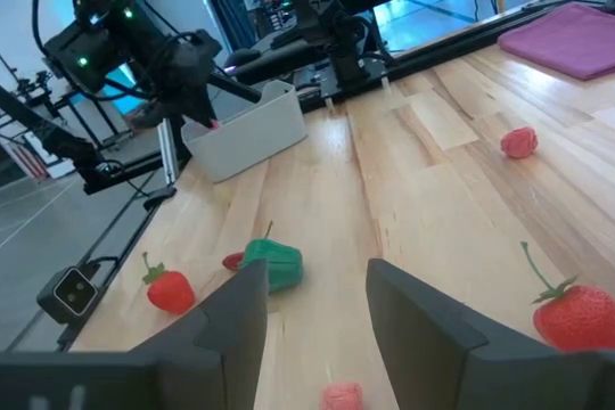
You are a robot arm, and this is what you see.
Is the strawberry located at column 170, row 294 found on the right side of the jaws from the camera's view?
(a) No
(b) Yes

a

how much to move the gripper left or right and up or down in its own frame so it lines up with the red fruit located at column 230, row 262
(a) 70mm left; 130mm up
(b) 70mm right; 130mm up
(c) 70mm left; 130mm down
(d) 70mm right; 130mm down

c

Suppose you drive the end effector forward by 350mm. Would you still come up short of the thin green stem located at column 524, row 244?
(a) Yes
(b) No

b

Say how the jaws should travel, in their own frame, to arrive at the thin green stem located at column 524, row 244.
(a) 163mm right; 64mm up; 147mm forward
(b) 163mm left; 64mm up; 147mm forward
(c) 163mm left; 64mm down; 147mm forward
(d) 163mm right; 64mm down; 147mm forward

d

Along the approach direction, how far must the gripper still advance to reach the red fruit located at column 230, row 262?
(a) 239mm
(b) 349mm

a

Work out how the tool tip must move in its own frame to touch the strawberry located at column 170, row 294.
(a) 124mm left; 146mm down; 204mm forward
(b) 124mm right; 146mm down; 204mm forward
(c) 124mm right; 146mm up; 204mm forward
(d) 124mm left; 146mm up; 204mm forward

a

